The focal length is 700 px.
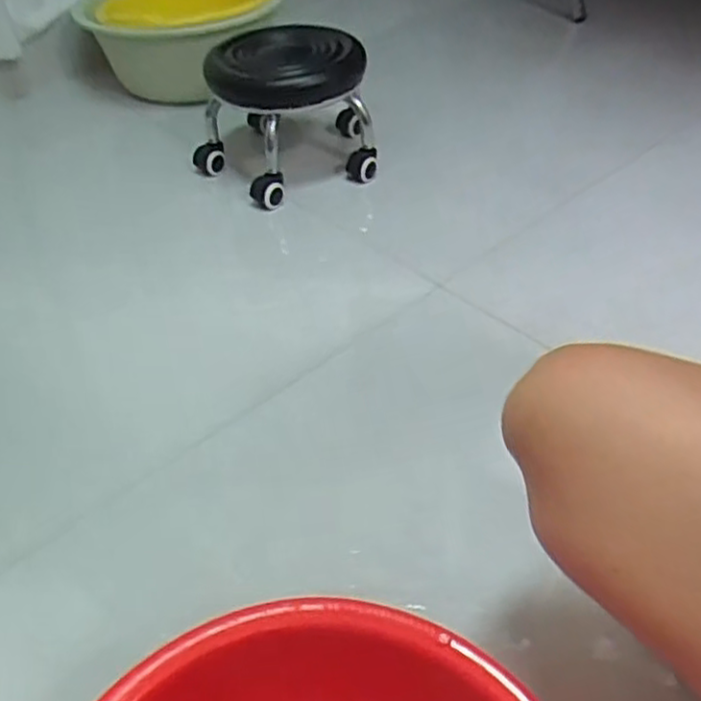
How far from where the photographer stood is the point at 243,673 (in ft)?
1.75

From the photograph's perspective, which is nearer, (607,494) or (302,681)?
(607,494)

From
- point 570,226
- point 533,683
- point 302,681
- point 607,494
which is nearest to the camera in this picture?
point 607,494

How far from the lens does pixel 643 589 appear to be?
39.9 centimetres

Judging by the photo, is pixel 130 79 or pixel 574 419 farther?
pixel 130 79

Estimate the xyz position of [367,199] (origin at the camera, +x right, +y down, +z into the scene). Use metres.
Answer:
(0.033, -0.293, 1.350)

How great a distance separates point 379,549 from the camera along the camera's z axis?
0.73m

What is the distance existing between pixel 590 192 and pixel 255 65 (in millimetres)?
627

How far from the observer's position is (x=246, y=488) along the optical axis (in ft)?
2.53

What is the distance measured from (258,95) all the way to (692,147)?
0.93 m

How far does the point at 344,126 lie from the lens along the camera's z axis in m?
1.47

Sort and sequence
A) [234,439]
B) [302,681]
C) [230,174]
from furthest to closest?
[230,174], [234,439], [302,681]

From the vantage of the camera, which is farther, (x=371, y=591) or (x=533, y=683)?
(x=371, y=591)

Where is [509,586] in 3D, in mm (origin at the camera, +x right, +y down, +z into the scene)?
(155, 230, 680)

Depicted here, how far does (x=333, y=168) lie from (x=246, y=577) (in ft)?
2.85

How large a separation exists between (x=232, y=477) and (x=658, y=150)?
109.2 centimetres

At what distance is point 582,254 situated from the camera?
4.037 feet

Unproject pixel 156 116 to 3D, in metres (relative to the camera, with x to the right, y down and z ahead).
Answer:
(-0.439, -0.528, 1.573)

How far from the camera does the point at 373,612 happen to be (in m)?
0.54

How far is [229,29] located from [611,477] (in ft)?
4.30

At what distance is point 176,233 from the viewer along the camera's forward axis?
128.5 centimetres

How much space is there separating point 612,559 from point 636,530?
2.5 cm

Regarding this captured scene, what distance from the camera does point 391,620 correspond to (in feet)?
1.75
